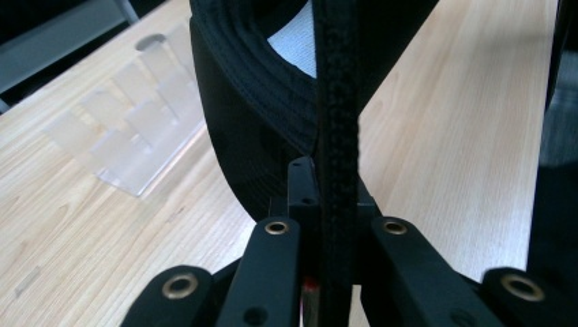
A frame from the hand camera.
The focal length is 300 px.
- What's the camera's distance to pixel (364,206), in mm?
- Pixel (364,206) sits about 81 mm away.
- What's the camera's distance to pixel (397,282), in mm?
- Pixel (397,282) sits about 61 mm away.
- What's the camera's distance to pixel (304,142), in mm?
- Pixel (304,142) sits about 122 mm away.
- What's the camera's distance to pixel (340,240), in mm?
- Pixel (340,240) sits about 64 mm away.
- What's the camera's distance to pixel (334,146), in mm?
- Pixel (334,146) sits about 58 mm away.
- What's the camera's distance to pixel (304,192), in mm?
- Pixel (304,192) sits about 87 mm away.
